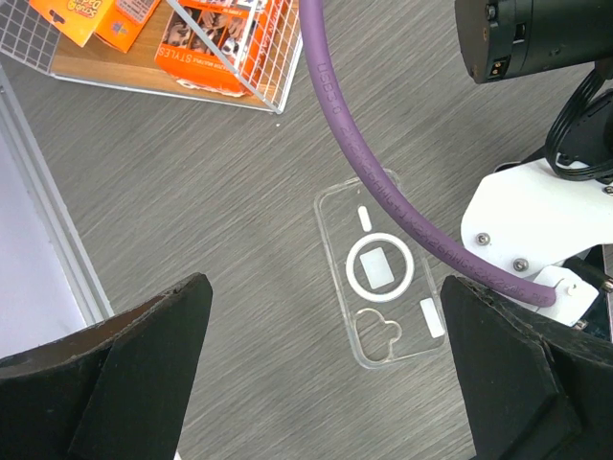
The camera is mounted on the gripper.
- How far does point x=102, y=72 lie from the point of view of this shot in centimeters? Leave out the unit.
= 45.9
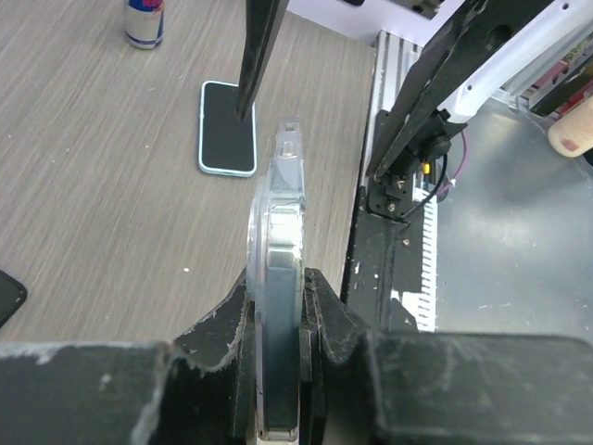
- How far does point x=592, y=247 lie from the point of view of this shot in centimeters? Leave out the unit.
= 69.6
